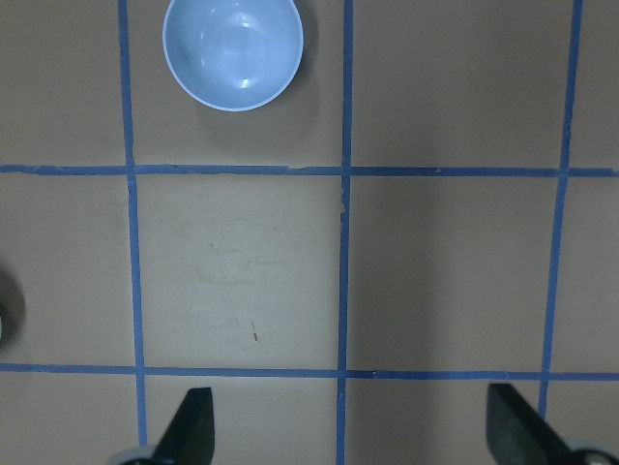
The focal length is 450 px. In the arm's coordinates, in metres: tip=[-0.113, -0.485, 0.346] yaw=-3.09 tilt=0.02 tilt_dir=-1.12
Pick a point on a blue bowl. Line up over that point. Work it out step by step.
Blue bowl: at (233, 50)
Going straight down, the gripper lands at: (327, 253)
Error right in the image: about -0.096 m
Error up in the image: about 0.223 m
Image right, in the arm's axes = (cos(yaw), sin(yaw)) = (cos(-3.09), sin(-3.09)) = (-0.999, -0.052)
Image up, in the arm's axes = (-sin(yaw), cos(yaw)) = (0.052, -0.999)
Move = error right * image right + error up * image up = -0.096 * (-0.999, -0.052) + 0.223 * (0.052, -0.999) = (0.107, -0.218) m
Goal = tip + move = (-0.113, -0.485) + (0.107, -0.218) = (-0.006, -0.703) m
Distance to move = sqrt(0.107^2 + (-0.218)^2) = 0.243 m
Lined up before moving (within 0.02 m)? 0.243 >= 0.02, so no
